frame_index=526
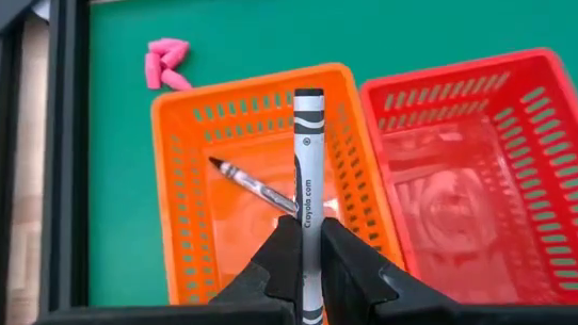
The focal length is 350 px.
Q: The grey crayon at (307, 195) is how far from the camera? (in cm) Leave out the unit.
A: 9.8
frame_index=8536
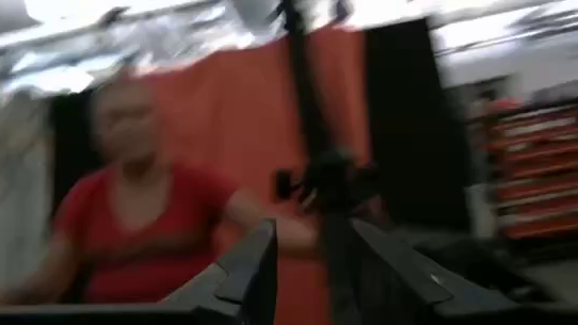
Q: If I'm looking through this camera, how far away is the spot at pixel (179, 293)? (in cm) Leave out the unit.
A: 6.0
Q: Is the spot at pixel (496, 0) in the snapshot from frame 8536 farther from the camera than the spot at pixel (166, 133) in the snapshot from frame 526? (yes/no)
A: Yes
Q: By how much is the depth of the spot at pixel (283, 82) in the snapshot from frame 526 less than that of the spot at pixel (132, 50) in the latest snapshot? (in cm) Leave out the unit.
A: 277.6
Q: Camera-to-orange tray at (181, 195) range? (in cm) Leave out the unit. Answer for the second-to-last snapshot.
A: 19.6
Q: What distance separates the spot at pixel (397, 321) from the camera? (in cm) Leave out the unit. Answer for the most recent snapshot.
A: 7.0
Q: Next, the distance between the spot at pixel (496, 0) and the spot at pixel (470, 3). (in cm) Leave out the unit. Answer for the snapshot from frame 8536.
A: 22.3
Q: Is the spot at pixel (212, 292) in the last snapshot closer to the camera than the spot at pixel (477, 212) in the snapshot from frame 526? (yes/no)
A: Yes
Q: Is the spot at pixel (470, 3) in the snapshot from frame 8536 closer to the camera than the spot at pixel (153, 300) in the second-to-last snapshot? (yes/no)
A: No
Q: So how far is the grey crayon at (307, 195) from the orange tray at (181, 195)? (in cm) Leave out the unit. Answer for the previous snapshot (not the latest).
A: 11.9
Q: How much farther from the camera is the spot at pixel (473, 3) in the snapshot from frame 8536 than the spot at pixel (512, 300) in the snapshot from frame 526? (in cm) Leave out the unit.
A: 284.3
